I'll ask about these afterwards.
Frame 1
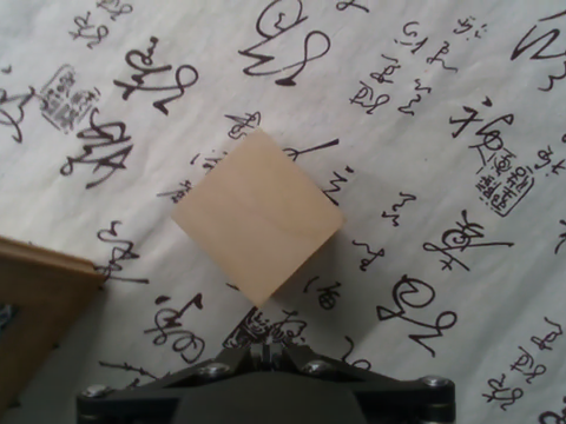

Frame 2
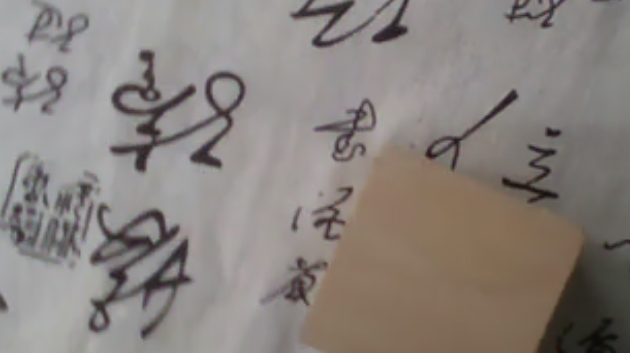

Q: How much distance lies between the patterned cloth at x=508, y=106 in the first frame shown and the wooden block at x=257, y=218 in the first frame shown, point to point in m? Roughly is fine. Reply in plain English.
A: About 0.17 m.
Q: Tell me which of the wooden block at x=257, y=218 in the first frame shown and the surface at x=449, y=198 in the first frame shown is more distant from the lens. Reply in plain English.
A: The surface at x=449, y=198 in the first frame shown.
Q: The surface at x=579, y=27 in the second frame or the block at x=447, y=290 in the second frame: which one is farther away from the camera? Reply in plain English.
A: The surface at x=579, y=27 in the second frame is more distant.
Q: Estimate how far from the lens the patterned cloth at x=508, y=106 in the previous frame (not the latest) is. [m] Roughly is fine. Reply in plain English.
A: 0.31 m, roughly.
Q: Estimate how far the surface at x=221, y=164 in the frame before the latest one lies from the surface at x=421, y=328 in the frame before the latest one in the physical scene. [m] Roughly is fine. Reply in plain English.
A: 0.15 m
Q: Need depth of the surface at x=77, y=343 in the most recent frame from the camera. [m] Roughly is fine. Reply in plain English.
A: 0.32 m, roughly.
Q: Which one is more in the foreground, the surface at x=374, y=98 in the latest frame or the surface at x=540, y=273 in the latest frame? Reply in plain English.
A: Should be the surface at x=540, y=273 in the latest frame.
